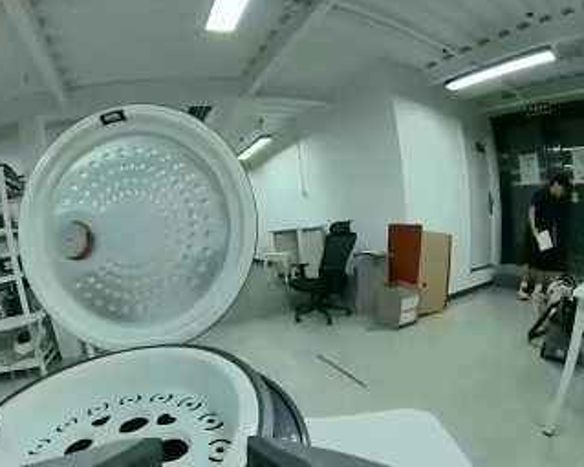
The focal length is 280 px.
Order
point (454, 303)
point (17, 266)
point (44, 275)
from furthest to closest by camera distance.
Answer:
point (454, 303) → point (17, 266) → point (44, 275)

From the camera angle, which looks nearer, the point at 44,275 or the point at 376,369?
the point at 44,275

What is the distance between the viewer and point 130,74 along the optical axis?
245.5cm

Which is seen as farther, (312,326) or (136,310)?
(312,326)

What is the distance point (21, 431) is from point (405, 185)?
333.1 cm

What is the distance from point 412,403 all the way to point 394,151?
248.3 centimetres

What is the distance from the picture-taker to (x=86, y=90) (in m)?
2.326

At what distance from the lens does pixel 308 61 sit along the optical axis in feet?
9.822

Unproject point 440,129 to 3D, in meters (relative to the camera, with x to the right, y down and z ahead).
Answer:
(1.830, -1.295, 3.438)

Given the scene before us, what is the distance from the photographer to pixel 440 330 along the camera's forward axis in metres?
2.573

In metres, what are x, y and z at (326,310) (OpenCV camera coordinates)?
(0.399, 0.816, 3.007)

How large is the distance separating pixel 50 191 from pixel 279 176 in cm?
471.5

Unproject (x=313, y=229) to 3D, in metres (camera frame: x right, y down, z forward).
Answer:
(0.304, -0.053, 3.982)

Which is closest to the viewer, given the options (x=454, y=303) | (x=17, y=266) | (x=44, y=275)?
(x=44, y=275)

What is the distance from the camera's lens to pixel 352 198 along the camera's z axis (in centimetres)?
365.2

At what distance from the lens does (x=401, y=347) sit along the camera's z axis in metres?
2.277

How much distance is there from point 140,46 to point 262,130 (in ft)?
8.923

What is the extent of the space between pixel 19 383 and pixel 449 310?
177.41 inches

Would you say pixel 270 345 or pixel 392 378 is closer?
pixel 392 378

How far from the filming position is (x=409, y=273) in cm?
294.2

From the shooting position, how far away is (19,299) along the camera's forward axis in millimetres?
1648

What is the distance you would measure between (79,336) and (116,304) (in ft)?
0.182

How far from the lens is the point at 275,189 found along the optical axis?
16.330 ft
